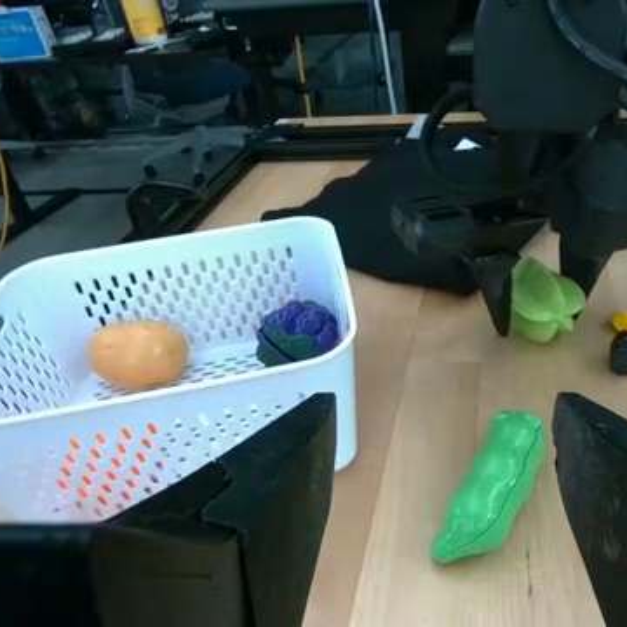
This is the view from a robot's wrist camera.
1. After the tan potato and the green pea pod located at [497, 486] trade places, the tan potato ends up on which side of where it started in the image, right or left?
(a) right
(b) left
(a) right
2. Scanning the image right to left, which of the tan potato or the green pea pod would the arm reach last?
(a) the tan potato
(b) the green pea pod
(a) the tan potato
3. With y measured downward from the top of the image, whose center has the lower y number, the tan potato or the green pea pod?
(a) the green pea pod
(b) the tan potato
(b) the tan potato
